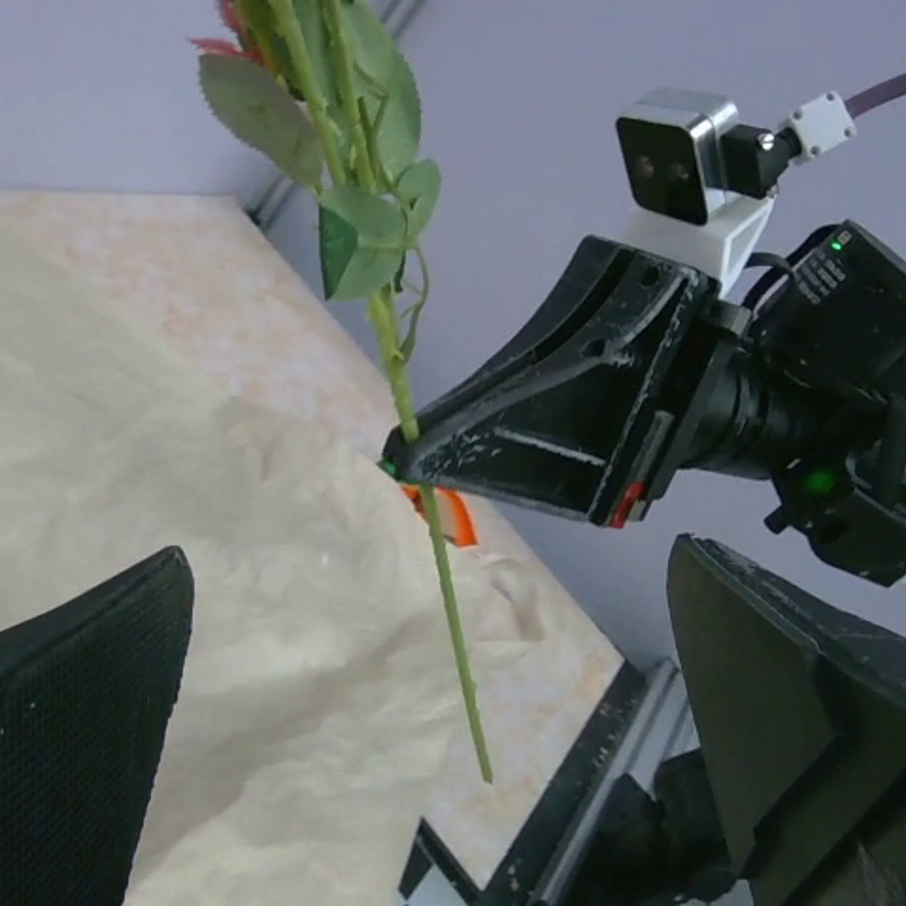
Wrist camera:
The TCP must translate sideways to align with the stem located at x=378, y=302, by 2 cm to the left.
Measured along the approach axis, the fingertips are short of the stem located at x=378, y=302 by 10 cm.
